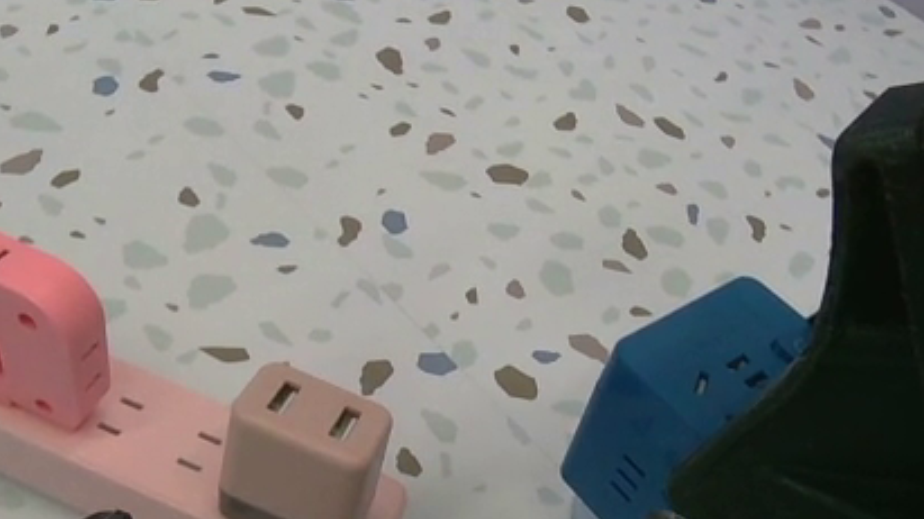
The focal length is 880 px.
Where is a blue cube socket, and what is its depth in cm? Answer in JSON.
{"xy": [698, 367], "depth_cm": 22.6}
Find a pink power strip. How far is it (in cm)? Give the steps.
Position in the image: (142, 457)
Edge pixels: (60, 500), (120, 362)
Span in the image = sqrt((120 - 60)**2 + (500 - 362)**2) = 150 px
Real span ~ 4.8 cm
Depth = focal length * real span / span in the image = 880 * 4.8 / 150 = 28.2 cm
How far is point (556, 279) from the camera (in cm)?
39.1
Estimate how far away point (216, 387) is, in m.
0.323
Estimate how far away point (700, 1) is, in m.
0.580
